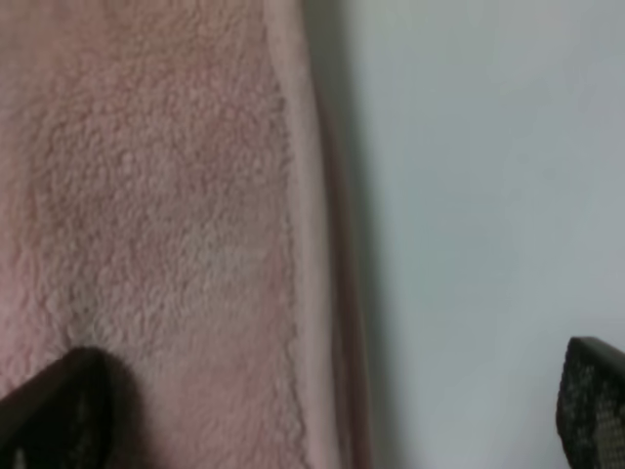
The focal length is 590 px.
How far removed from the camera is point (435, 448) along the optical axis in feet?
0.485

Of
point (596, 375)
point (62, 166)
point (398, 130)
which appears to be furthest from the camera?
point (398, 130)

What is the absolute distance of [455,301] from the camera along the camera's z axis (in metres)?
0.148

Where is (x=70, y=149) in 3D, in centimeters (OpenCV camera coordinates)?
(-4.9, -1.8, 12.1)

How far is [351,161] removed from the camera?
14.4 centimetres

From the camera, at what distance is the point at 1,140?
0.121m

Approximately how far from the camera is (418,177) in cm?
14.7

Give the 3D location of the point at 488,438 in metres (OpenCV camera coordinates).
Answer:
(0.043, 0.050, 0.149)

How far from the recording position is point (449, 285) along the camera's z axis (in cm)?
14.8

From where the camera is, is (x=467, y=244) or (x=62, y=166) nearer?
(x=62, y=166)

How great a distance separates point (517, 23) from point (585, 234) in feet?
0.181

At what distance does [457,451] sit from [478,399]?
1.4 cm

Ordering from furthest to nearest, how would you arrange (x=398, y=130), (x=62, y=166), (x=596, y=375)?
(x=398, y=130), (x=62, y=166), (x=596, y=375)

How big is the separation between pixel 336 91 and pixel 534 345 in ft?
0.262

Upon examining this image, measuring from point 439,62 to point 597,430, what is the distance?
3.57 inches

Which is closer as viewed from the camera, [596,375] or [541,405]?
[596,375]

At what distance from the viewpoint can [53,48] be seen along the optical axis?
12.4 cm

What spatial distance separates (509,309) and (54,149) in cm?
11.1

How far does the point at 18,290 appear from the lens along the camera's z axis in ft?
0.392

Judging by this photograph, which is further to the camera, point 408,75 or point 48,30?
point 408,75

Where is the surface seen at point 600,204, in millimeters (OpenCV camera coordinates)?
(73, -8, 153)

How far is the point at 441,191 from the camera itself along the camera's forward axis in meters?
0.147
